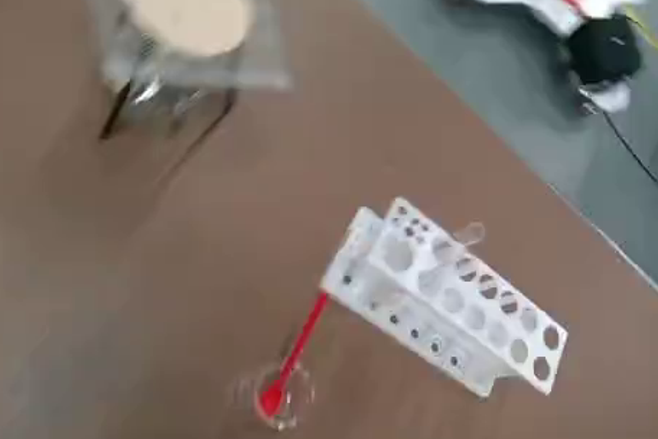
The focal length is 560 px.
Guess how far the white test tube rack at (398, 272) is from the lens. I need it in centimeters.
45.6 centimeters
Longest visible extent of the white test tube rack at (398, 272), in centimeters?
23.8 centimeters
